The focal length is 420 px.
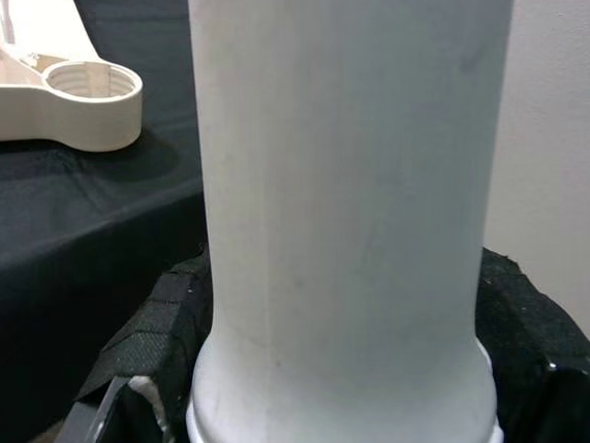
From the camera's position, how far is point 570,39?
35.7cm

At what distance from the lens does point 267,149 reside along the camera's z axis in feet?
0.170

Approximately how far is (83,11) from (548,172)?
492 mm

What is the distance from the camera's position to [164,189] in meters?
0.252

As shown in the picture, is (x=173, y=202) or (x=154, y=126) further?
(x=154, y=126)

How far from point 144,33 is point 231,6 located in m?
0.430

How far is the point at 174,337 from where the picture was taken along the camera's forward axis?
6.6cm

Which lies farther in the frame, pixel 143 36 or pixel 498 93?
pixel 143 36

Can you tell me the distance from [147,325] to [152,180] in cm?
20.3

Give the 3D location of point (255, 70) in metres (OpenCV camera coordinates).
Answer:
(-0.005, -0.018, 0.049)

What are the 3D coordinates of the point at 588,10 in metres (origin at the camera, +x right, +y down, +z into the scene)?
(0.241, -0.174, 0.343)

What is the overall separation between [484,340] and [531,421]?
1.3cm

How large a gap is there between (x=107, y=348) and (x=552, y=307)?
2.73 inches

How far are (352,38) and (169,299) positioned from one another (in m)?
0.051

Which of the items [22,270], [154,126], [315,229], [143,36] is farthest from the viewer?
[143,36]

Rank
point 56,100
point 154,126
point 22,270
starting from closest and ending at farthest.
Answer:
point 22,270 < point 56,100 < point 154,126

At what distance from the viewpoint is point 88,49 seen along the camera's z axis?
353 millimetres

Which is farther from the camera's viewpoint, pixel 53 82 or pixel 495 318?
pixel 53 82

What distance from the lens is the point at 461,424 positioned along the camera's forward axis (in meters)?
0.060

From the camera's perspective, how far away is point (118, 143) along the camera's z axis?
260 mm

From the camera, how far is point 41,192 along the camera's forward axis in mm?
228

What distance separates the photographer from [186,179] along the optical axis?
10.33 inches

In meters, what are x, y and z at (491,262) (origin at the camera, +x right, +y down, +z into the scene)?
(0.036, 0.008, 0.077)
